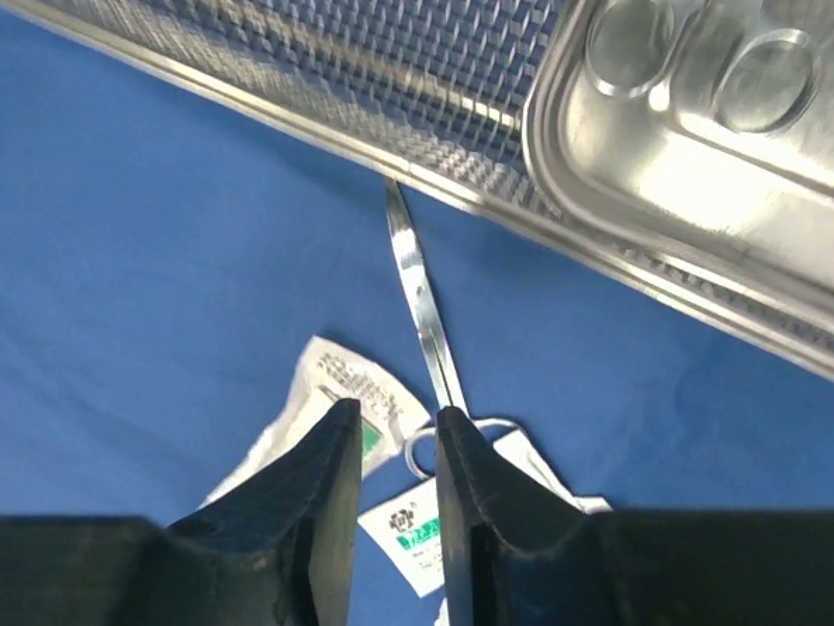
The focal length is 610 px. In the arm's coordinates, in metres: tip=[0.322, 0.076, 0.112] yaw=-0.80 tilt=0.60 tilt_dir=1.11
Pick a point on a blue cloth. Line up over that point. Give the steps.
Blue cloth: at (168, 245)
Spot straight below the gripper: (453, 318)
Offset right in the image ≈ -0.123 m
Offset up in the image ≈ 0.026 m
Image right, in the arm's axes = (cos(yaw), sin(yaw)) = (cos(-0.80), sin(-0.80)) = (0.697, -0.717)
Image up, in the arm's axes = (-sin(yaw), cos(yaw)) = (0.717, 0.697)
Move = offset right × image right + offset up × image up = -0.123 × (0.697, -0.717) + 0.026 × (0.717, 0.697) = (-0.067, 0.106) m
New position = tip + move = (0.322, 0.076) + (-0.067, 0.106) = (0.255, 0.182) m
Distance to move = √((-0.067)² + 0.106²) = 0.125 m
Lined up before the move (within 0.02 m)? 0.125 ≥ 0.02, so no
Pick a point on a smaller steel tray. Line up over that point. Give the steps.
Smaller steel tray: at (772, 134)
Spot straight below the gripper: (453, 318)
Offset right in the image ≈ 0.100 m
Offset up in the image ≈ 0.067 m
Image right, in the arm's axes = (cos(yaw), sin(yaw)) = (cos(-0.80), sin(-0.80)) = (0.697, -0.717)
Image up, in the arm's axes = (-sin(yaw), cos(yaw)) = (0.717, 0.697)
Move = offset right × image right + offset up × image up = 0.100 × (0.697, -0.717) + 0.067 × (0.717, 0.697) = (0.118, -0.025) m
New position = tip + move = (0.322, 0.076) + (0.118, -0.025) = (0.440, 0.051) m
Distance to move = √(0.118² + (-0.025)²) = 0.121 m
Lined up before the move (within 0.02 m)? 0.121 ≥ 0.02, so no
